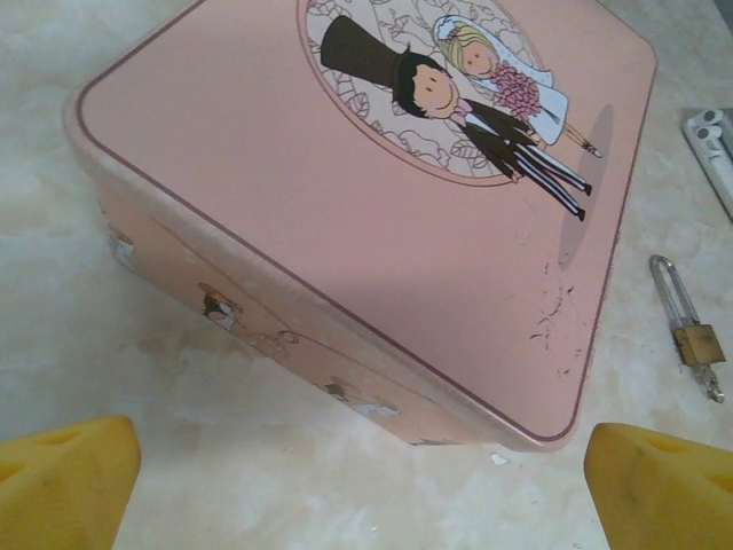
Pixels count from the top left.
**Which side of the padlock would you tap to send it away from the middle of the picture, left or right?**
left

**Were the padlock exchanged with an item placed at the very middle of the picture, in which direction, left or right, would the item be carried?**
right

